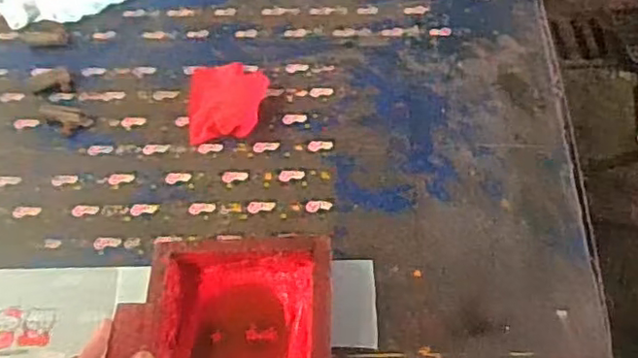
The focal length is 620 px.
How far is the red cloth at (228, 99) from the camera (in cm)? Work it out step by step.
Edges: (229, 64), (229, 138)
Actual size ≈ 10.7 cm
Apparent size = 138 − 64 = 74 px
Depth = focal length × actual size ÷ apparent size = 620 × 10.7 ÷ 74 = 89.6 cm
